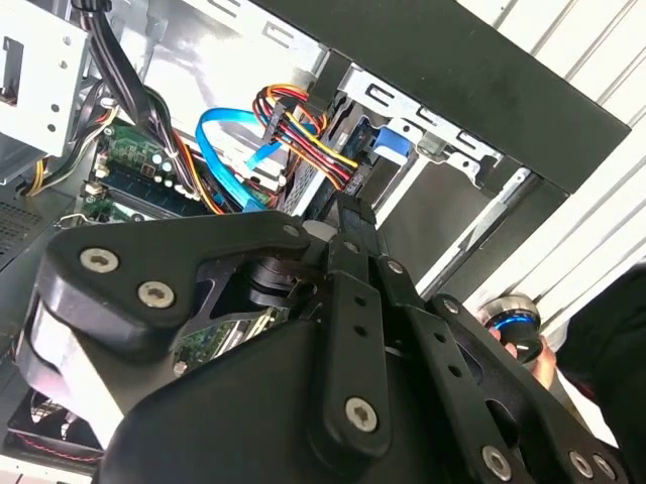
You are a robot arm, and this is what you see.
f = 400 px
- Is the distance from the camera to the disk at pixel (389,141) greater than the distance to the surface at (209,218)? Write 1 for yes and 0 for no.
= 1
